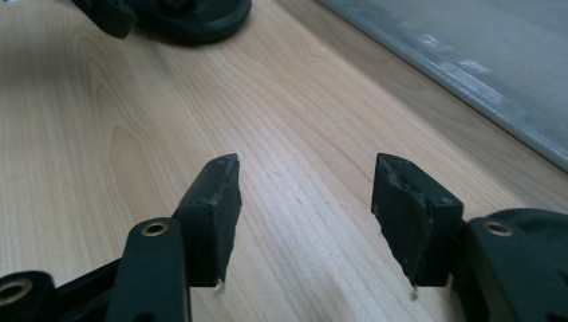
Find the distance between the spot at (66, 70) and the camera. Report lengths in centimetres. Round it.
Answer: 27 cm
What distance is the spot at (152, 106) from the camera at? Report lengths in centimetres. Round it.
Answer: 23 cm
farther from camera: the spot at (249, 125) than the spot at (507, 243)?
Answer: yes
Does the camera see the spot at (286, 168) from a shorter distance than the spot at (428, 279)?
Answer: no
Camera-to-spot at (127, 164) range? Report lengths in centimetres. Round it.
Answer: 20 cm
